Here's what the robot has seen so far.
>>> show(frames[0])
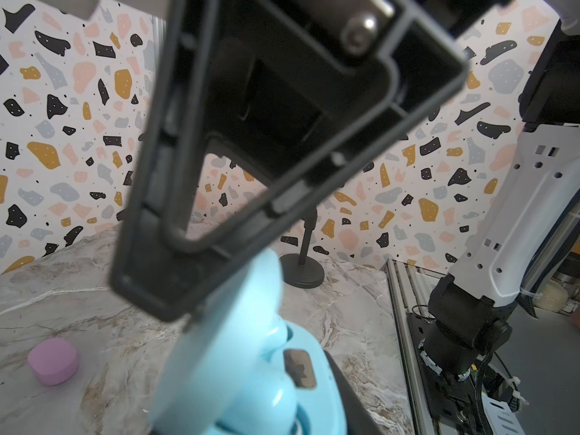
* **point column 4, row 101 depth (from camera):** 37.4 cm
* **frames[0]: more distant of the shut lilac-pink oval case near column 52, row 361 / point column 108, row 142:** point column 108, row 142
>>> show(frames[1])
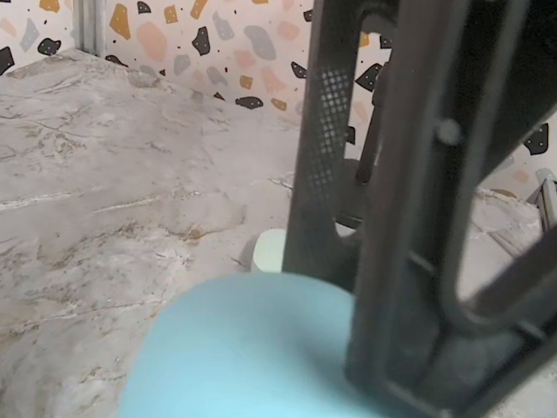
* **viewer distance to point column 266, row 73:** 76.4 cm
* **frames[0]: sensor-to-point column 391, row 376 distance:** 38.2 cm
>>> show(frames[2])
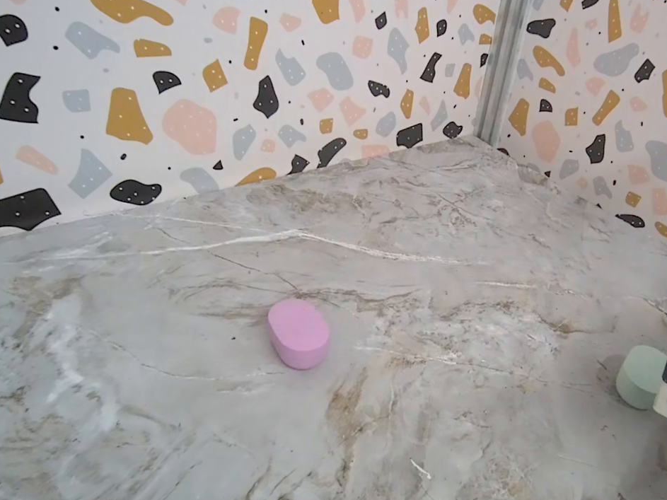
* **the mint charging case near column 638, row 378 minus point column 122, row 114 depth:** -19.9 cm
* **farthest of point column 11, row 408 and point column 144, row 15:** point column 144, row 15
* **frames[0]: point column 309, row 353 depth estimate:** 7.4 cm
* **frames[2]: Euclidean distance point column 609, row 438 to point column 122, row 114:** 53.7 cm
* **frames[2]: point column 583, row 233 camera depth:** 57.3 cm
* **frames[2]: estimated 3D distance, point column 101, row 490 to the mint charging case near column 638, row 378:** 39.1 cm
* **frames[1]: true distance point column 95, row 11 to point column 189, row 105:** 26.9 cm
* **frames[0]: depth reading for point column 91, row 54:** 49.8 cm
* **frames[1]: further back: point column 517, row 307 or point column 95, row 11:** point column 95, row 11
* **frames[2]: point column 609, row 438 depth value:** 32.6 cm
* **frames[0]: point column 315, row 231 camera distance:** 75.6 cm
